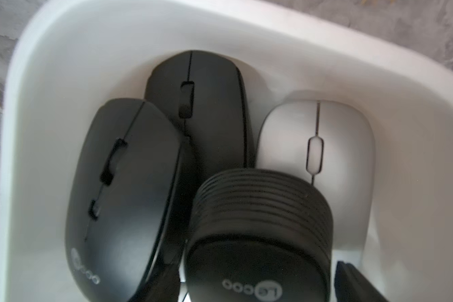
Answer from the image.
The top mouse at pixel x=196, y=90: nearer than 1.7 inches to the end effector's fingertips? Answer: nope
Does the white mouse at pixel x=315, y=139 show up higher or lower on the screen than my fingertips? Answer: higher
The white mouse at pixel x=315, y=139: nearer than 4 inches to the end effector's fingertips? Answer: yep
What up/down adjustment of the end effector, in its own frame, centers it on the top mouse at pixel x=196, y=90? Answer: up: 2.4 inches
